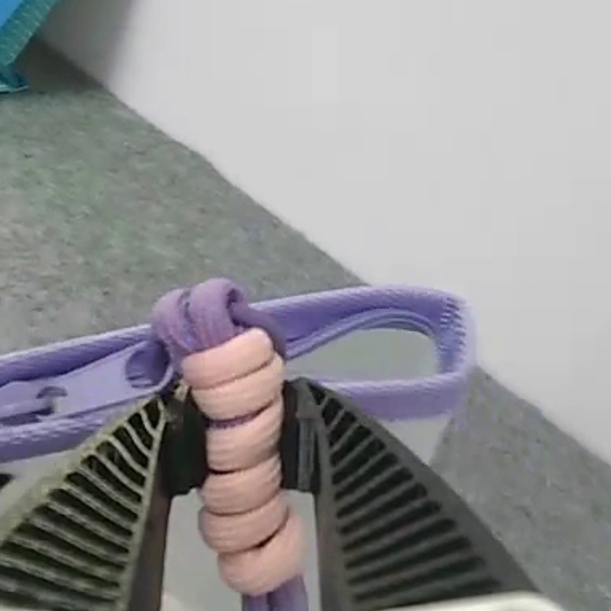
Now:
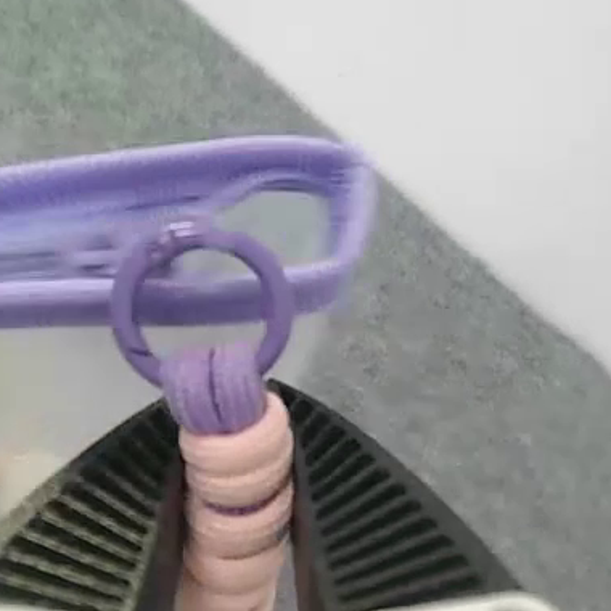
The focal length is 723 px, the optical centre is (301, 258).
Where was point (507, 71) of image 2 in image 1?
[527, 220]
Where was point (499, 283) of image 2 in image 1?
[546, 422]
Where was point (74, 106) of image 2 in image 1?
[135, 278]
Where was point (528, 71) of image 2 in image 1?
[546, 219]
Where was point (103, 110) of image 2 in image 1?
[160, 279]
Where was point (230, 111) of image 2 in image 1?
[274, 273]
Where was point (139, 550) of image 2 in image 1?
on the gripper
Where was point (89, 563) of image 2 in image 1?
on the gripper
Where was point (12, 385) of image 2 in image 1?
hidden
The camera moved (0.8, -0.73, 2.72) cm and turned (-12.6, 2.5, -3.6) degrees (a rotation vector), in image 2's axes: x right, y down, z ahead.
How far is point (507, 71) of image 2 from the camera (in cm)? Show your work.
Match in image 1: (527, 220)
Lens distortion: small
Without the rotation = (527, 220) rotated by (12.6, -2.5, 3.6) degrees = (507, 72)
Disparity in y = 72 − 71 = 1 px, too small to triangulate
Depth by eye ≈ 44.5 cm
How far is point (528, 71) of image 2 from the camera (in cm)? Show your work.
Match in image 1: (546, 219)
Lens distortion: small
Without the rotation = (546, 219) rotated by (12.6, -2.5, 3.6) degrees = (526, 72)
Disparity in x = 526 − 528 = -2 px, too small to triangulate
Depth by eye ≈ 43.8 cm
